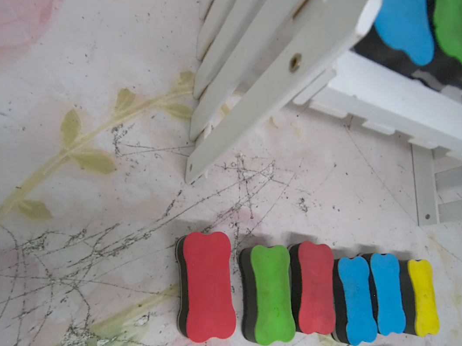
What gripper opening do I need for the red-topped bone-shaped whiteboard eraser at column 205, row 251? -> 3.6 cm
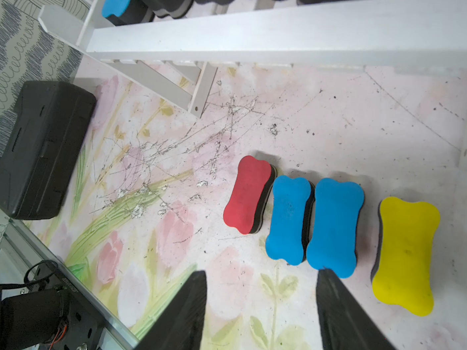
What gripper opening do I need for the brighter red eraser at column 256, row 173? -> 3.7 cm
